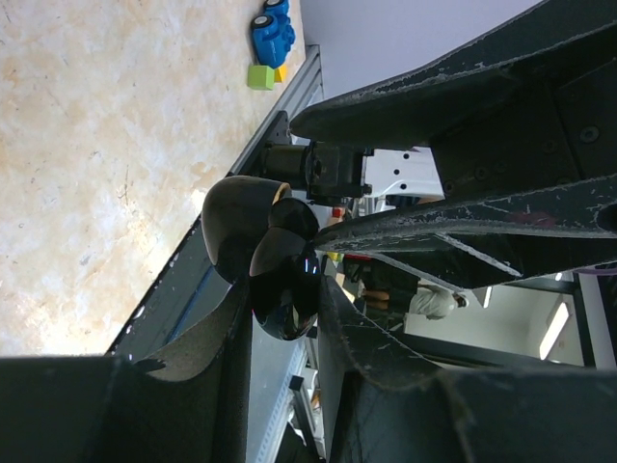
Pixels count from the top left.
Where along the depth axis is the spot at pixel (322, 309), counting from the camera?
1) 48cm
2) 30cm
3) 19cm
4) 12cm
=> 4
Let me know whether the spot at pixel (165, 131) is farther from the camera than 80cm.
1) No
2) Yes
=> 1
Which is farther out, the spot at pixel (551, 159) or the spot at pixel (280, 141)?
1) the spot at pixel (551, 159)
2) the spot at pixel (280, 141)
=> 2
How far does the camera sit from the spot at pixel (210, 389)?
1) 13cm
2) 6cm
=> 2
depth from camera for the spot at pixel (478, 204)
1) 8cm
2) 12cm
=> 2
